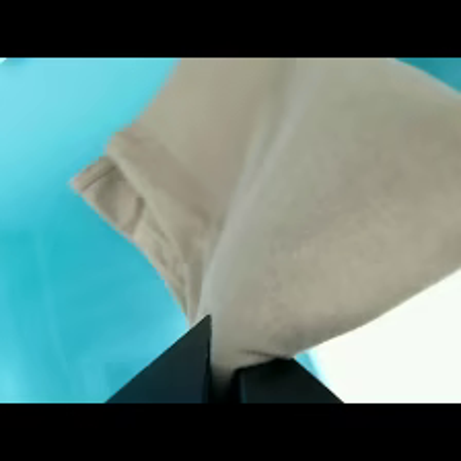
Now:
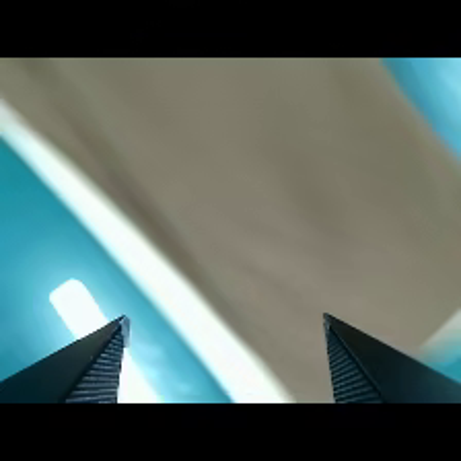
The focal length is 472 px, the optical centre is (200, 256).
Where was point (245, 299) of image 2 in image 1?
out of view
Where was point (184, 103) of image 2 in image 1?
out of view
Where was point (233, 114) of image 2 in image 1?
out of view
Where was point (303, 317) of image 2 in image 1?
out of view
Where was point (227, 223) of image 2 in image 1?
out of view
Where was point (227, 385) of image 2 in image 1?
out of view
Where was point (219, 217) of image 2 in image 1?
out of view
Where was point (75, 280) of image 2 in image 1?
out of view
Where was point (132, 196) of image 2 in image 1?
out of view
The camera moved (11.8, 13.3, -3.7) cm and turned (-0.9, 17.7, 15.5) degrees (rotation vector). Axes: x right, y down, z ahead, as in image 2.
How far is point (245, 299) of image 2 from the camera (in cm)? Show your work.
Match in image 1: out of view, so can't triangulate
Depth by eye ≈ 35.8 cm
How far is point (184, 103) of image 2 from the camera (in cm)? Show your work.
Match in image 1: out of view, so can't triangulate
Depth by eye ≈ 35.7 cm
